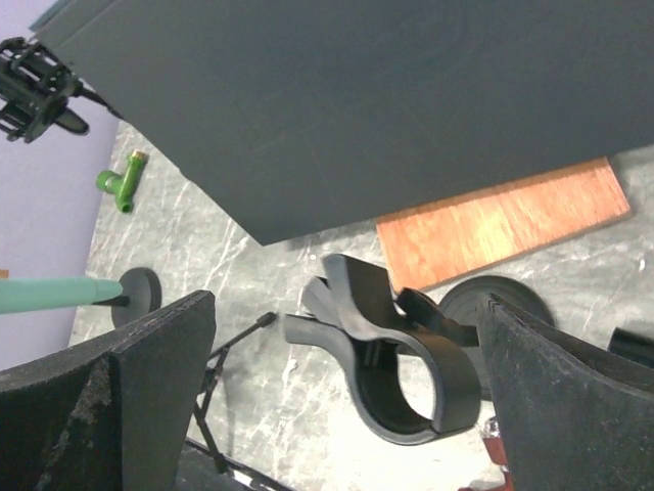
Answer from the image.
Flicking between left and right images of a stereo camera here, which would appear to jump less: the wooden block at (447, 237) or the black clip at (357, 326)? The wooden block
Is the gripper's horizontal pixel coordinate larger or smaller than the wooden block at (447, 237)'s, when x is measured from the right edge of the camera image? Larger
